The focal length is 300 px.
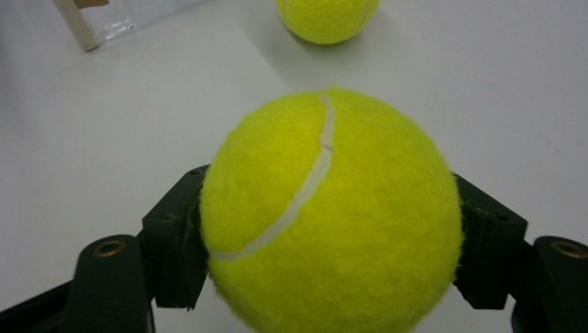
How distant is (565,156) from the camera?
18.2 centimetres

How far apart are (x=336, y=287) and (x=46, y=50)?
0.829 ft

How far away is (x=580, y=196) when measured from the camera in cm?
17.2

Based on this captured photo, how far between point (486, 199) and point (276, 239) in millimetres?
57

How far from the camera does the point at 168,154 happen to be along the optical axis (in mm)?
177

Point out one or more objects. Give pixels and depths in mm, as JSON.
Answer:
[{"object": "yellow tennis ball", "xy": [332, 214], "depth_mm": 54}]

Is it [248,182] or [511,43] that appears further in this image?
[511,43]

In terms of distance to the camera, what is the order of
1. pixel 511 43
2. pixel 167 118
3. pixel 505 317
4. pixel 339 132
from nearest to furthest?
pixel 339 132
pixel 505 317
pixel 167 118
pixel 511 43

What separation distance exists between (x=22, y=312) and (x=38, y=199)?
0.464 ft

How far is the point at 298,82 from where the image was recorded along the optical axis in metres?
0.20

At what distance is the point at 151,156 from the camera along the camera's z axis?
0.18 meters

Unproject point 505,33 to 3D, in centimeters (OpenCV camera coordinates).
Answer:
(15.4, -9.6, 21.7)

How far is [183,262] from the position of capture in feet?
0.22

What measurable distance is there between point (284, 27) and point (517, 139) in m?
0.17

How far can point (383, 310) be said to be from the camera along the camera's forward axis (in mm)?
55

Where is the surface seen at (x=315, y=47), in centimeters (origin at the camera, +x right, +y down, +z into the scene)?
(1.5, -8.2, 20.9)

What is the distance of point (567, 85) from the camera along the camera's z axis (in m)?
0.20

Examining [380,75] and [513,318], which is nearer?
[513,318]
